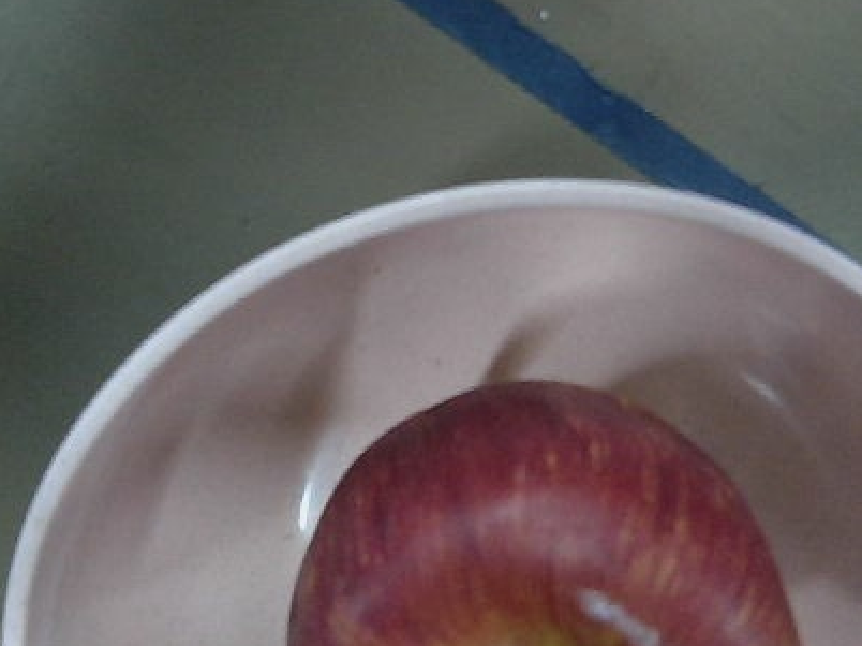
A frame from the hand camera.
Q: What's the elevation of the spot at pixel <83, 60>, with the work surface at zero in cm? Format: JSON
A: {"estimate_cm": 0.0}
